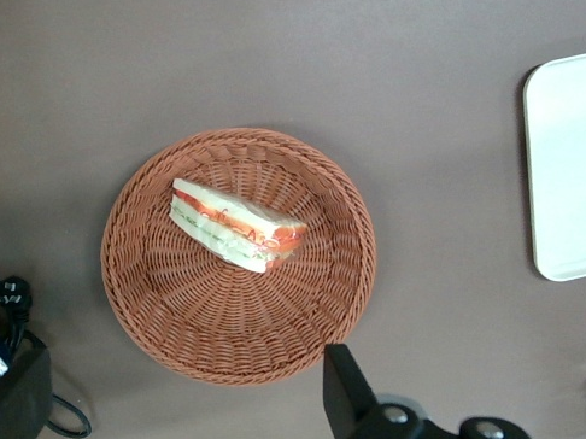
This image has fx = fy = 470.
Before I do anything, I need to know how wide the round reddish-brown woven basket is. around 29.3 cm
wondering how long the sandwich is around 14.3 cm
To pick up the sandwich, how wide is it across? around 5.8 cm
